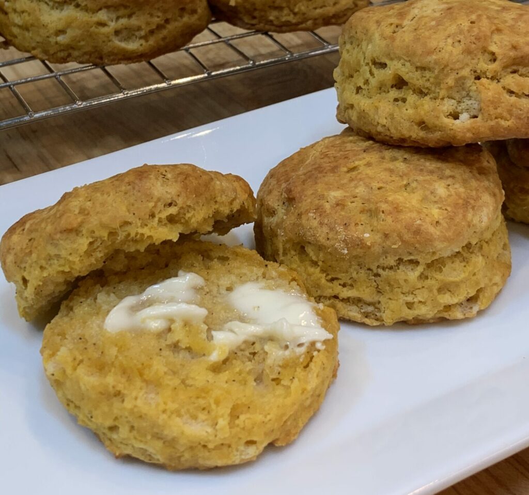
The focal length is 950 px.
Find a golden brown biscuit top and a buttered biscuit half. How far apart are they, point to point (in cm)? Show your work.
Golden brown biscuit top: at (382, 196), depth ≈ 23.8 cm
Buttered biscuit half: at (191, 354), depth ≈ 21.7 cm
Difference in the image plane ≈ 5.9 cm
Depth difference = 23.8 − 21.7 = 2.1 cm
Straight-line distance = √(difference in the image plane² + depth difference²) = √(5.9² + 2.1²) = 6.3 cm
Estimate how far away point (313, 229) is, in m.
0.238
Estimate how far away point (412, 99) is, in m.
0.244
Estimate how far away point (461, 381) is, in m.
0.228
